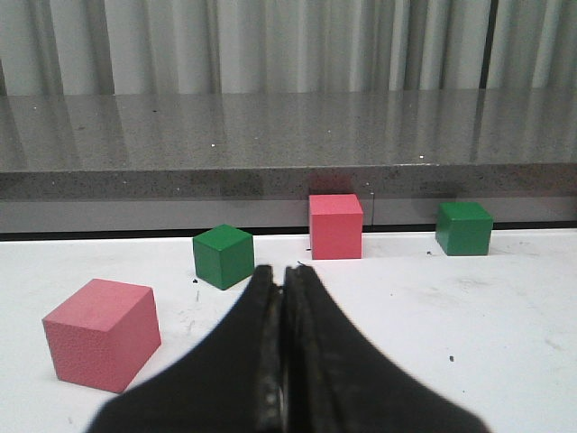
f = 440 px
- Planning a pinch grasp on the green cube at <222, 256>: how wide is it?
- approximately 6.5 centimeters
